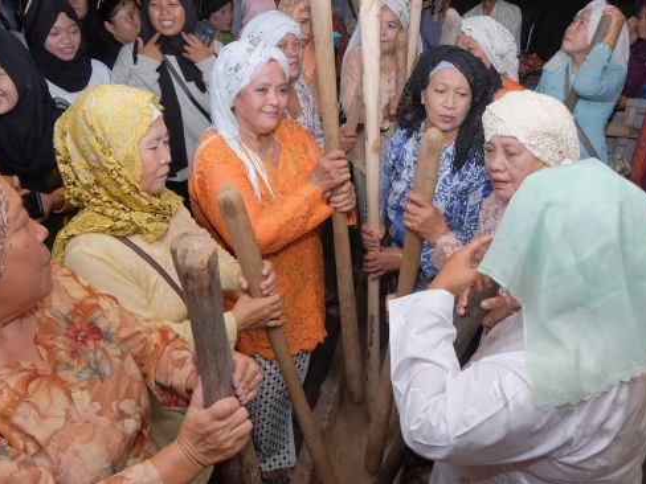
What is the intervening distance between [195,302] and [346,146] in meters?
2.04

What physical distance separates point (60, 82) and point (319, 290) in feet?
6.55

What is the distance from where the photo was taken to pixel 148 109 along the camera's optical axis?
2073mm

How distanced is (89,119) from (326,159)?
88 cm

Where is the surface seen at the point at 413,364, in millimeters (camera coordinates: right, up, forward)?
(231, -311, 1506)

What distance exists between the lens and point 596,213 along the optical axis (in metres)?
1.24

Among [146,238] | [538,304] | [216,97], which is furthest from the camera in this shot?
[216,97]

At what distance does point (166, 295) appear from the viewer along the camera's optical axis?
2030mm

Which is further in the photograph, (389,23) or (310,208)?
(389,23)

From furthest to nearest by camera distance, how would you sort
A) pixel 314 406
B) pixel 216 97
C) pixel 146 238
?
pixel 314 406 > pixel 216 97 > pixel 146 238

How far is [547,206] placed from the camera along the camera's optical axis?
1283 mm

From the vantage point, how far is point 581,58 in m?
3.67

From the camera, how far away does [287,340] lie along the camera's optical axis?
2.70 m

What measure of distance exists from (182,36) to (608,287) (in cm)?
325

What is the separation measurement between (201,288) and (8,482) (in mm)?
529

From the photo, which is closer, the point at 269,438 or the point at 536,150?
the point at 536,150

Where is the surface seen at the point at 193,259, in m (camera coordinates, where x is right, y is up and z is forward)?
(-0.26, -0.04, 1.24)

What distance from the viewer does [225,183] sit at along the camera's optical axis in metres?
2.36

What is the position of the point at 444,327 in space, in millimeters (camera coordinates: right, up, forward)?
(320, -226, 1561)

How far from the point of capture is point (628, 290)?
50.9 inches

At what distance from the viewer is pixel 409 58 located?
282cm

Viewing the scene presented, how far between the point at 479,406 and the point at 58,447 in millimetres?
948
